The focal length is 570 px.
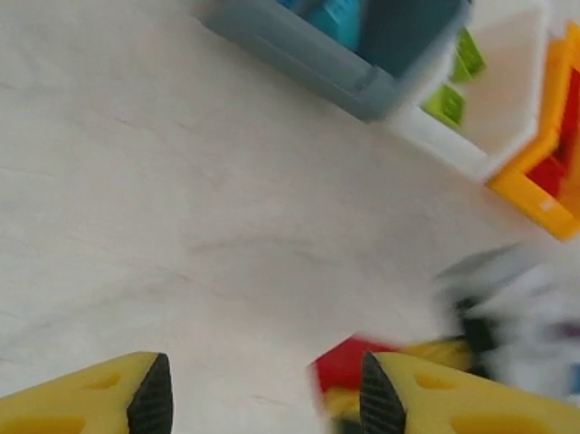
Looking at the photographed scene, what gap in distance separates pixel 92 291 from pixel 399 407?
30.2 centimetres

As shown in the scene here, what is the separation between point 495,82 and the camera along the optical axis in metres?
0.523

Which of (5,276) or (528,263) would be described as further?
(5,276)

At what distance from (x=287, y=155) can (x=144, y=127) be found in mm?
115

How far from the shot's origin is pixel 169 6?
1.263 feet

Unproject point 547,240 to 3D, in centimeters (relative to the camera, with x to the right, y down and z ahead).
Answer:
(27.4, 2.4, 61.8)

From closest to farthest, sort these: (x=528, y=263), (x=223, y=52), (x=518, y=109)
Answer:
(x=528, y=263) < (x=223, y=52) < (x=518, y=109)

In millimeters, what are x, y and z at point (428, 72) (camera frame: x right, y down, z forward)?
(106, -111, 430)

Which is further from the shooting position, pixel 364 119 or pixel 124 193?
pixel 364 119

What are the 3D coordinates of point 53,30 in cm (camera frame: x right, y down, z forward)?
(-14.8, -11.7, 33.9)

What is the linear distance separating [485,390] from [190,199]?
1.062 ft

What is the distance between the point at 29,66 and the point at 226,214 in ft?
0.529

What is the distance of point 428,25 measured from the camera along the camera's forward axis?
1.345ft

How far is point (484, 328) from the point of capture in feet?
0.742

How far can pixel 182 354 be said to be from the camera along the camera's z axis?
1.229 ft

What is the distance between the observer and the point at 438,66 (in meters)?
0.428

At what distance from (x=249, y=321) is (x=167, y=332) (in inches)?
2.43

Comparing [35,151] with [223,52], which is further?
[223,52]

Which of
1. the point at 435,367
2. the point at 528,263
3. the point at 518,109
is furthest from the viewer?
the point at 518,109

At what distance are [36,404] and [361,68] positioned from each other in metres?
0.367

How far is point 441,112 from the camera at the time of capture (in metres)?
0.491

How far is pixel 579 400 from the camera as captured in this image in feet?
2.050

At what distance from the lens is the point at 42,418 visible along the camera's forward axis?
2.74 inches
